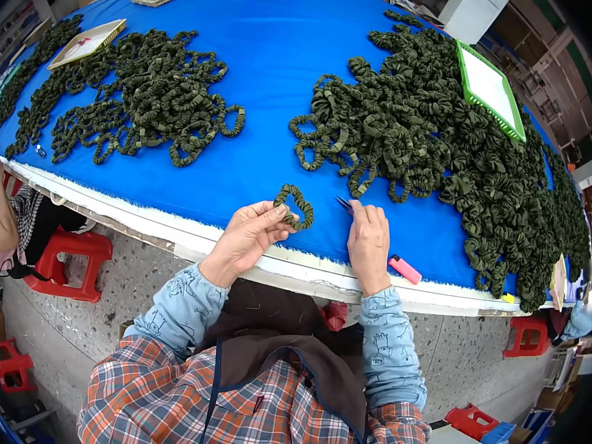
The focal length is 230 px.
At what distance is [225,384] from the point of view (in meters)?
0.187

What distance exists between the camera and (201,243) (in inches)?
13.83

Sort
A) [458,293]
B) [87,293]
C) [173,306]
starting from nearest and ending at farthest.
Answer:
[173,306], [458,293], [87,293]

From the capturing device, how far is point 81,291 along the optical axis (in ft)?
2.545

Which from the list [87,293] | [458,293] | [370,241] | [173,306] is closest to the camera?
[173,306]

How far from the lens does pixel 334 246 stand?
38.7 cm

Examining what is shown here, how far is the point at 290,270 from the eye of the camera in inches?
14.27

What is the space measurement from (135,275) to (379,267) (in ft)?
3.972

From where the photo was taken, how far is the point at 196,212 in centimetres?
36.6

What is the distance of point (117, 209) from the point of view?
338 mm

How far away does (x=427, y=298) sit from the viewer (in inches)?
15.50

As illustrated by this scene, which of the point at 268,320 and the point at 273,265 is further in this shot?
the point at 268,320

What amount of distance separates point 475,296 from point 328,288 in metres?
0.413

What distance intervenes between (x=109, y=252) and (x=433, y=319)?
2084 mm

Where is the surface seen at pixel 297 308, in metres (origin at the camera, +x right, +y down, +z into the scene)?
(0.007, 0.230, 0.574)

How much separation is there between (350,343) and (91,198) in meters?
0.737

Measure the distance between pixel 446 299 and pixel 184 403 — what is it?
50.8 centimetres

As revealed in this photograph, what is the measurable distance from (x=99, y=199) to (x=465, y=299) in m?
0.848

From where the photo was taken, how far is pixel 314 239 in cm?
38.7

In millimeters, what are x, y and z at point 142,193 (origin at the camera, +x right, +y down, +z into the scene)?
(-288, -54, 355)

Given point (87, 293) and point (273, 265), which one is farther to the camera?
point (87, 293)

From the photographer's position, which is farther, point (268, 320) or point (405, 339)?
point (268, 320)

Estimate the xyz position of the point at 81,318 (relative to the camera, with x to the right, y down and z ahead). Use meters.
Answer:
(-1.358, 0.637, 0.858)
